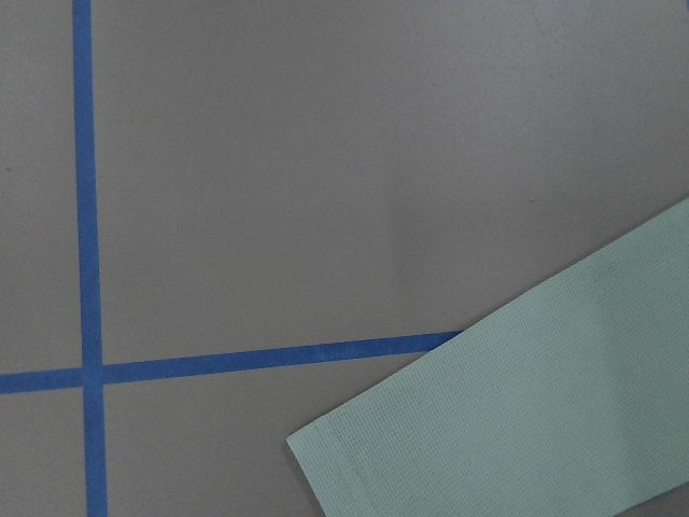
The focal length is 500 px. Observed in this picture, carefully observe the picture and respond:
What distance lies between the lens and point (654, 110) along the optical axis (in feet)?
1.079

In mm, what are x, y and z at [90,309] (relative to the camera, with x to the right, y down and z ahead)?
(-135, 26, 266)

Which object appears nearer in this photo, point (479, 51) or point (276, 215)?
point (276, 215)

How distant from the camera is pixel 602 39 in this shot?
0.331m

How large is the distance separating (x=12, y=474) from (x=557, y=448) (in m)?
0.293

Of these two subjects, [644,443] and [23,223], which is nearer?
[23,223]

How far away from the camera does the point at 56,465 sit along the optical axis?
0.254 m

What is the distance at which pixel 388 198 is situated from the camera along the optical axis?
0.296 meters

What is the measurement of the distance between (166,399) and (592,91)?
1.050 ft

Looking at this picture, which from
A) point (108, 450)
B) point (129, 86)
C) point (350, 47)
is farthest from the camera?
point (350, 47)

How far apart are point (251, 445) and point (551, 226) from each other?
0.714 ft

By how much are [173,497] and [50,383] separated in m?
0.087

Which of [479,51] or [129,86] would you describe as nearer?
[129,86]

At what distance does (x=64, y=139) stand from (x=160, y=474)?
0.188 meters

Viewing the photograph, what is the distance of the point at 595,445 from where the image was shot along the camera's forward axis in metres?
0.292

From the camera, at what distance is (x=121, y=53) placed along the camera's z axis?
0.286 metres

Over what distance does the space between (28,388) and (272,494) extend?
0.138m

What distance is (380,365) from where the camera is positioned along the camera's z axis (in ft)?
0.931

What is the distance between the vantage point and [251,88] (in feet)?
0.963

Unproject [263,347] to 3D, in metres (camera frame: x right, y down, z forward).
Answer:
(-0.045, 0.047, 0.275)

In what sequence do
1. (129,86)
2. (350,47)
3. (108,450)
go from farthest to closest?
(350,47), (129,86), (108,450)

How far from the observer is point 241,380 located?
272 millimetres

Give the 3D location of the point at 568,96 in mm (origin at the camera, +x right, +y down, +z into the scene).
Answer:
(144, -106, 322)
